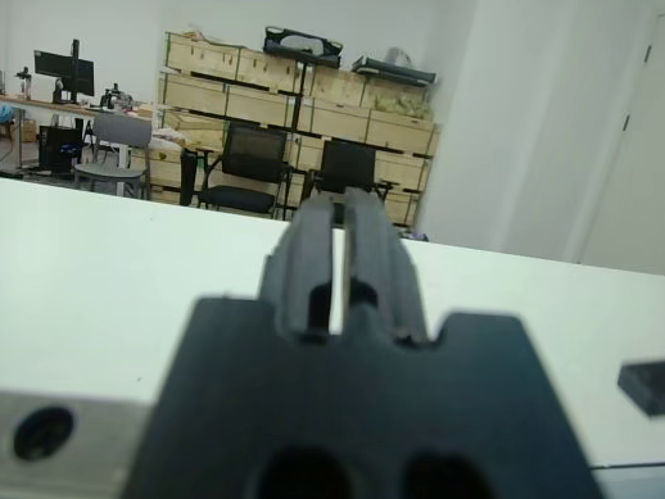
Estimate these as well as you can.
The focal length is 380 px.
Query: Is it the surface at [431, 225] or the surface at [633, 417] that's farther from the camera?
Result: the surface at [431, 225]
Query: Estimate the camera's range to the surface at [376, 17]. Use feet. A rough figure will do.
Result: about 10 feet
Query: How far does the camera sit from the surface at [63, 33], in feet? A rough figure will do.
Result: about 10 feet
Query: In this photo, does the surface at [357, 8] lie less than 20 feet from the point the shot was taken from? (Y/N)
Result: Y
Query: Distance from the surface at [243, 180] to the surface at [431, 225], in feet? A rough figure will do.
Result: about 5 feet
Query: Report the depth value at the surface at [243, 180]. Use feet. A rough figure will do.
Result: about 8 feet
Query: Give me the depth of the surface at [168, 113]. Use feet. A rough figure will do.
Result: about 8 feet
Query: How far apart, point to point, are the surface at [168, 113] and the surface at [376, 17], in feet? A rough figure will do.
Result: about 6 feet
